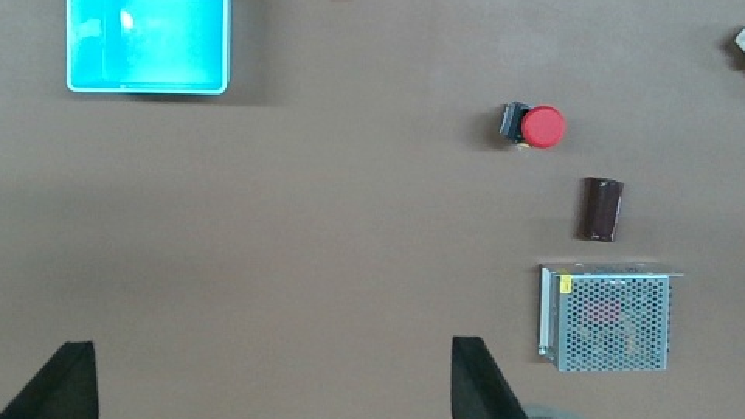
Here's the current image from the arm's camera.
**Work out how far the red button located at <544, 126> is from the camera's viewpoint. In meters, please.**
0.539 m

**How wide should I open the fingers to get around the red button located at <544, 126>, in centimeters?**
3.8 cm

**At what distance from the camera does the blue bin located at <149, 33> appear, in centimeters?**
61.0 cm

